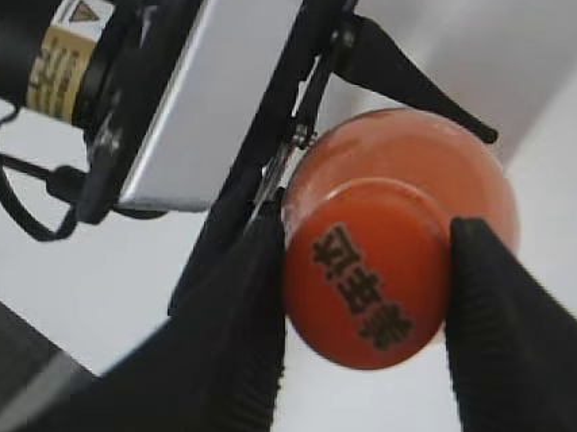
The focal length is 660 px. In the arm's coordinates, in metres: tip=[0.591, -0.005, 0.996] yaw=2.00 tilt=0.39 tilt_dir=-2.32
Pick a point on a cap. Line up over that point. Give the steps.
Cap: at (366, 290)
Where the gripper would land: (369, 270)
Gap right in the picture ≈ 0.003 m
Gap up in the picture ≈ 0.001 m
Picture right, in the arm's axes = (cos(yaw), sin(yaw)) = (cos(2.00), sin(2.00)) = (-0.416, 0.909)
Picture up, in the arm's axes = (-sin(yaw), cos(yaw)) = (-0.909, -0.416)
Move = gap right × picture right + gap up × picture up = 0.003 × (-0.416, 0.909) + 0.001 × (-0.909, -0.416) = (-0.002, 0.002) m
New position = tip + move = (0.591, -0.005) + (-0.002, 0.002) = (0.589, -0.003) m
Distance to move = √((-0.002)² + 0.002²) = 0.003 m
Lined up before the move (within 0.02 m)? 0.003 < 0.02, so yes
